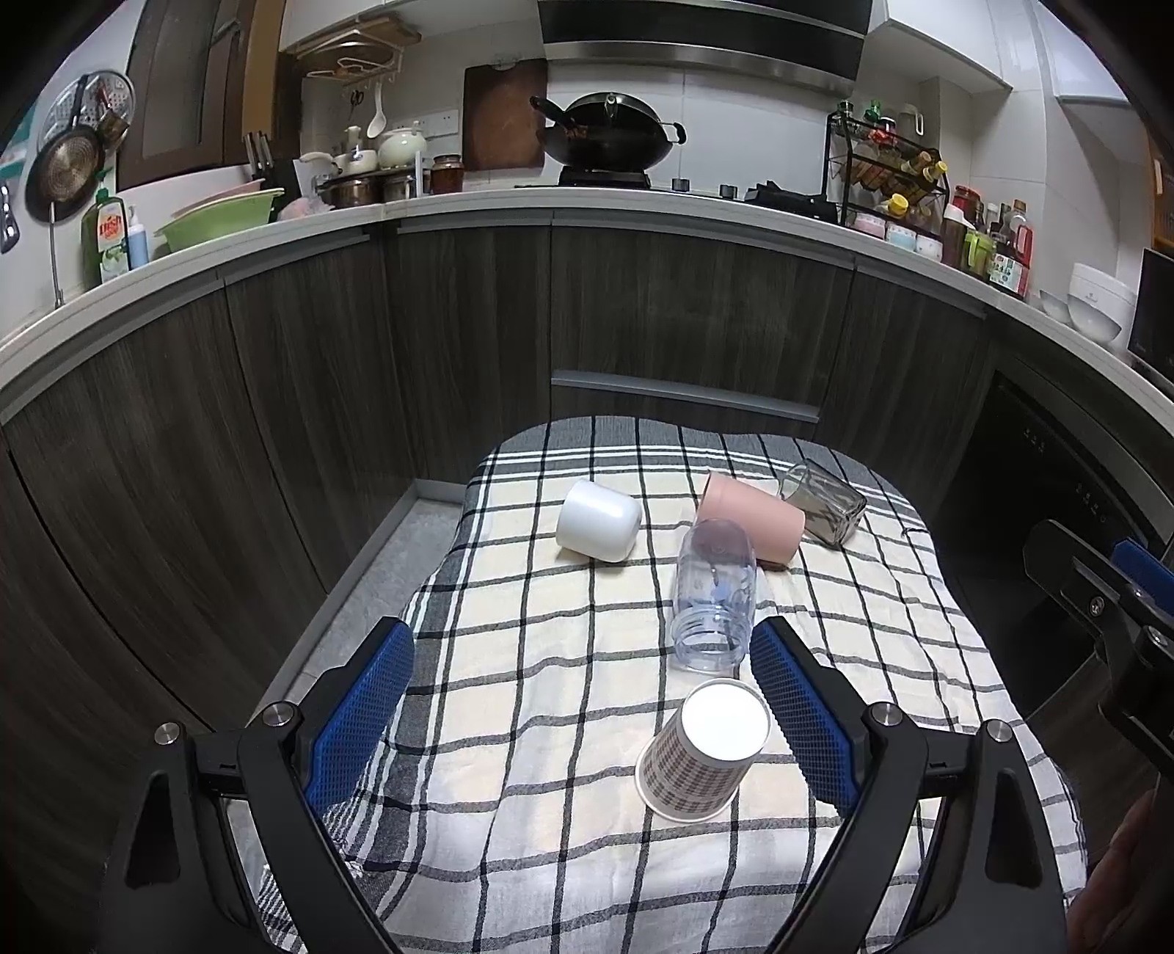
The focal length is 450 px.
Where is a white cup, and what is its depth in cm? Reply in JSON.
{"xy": [596, 518], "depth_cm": 39.9}
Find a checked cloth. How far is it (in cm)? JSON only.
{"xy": [495, 823], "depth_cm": 22.9}
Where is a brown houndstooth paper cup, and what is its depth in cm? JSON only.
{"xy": [690, 770], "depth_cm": 20.5}
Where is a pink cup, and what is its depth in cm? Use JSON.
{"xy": [772, 525], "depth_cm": 40.3}
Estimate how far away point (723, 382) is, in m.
0.883
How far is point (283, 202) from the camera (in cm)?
83.7
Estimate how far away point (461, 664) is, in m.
0.331
